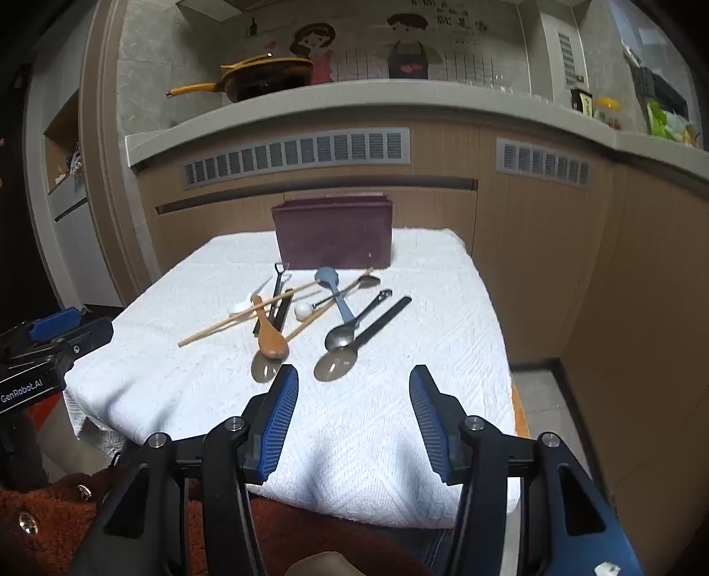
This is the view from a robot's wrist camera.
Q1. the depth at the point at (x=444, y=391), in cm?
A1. 22.0 cm

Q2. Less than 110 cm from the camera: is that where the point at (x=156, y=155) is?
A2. yep

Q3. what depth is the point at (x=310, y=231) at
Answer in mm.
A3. 402 mm

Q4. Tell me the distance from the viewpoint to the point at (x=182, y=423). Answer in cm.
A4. 19.5 cm

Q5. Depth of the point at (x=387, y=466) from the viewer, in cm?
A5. 16.7 cm

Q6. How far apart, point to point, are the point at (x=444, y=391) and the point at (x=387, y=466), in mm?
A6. 86 mm

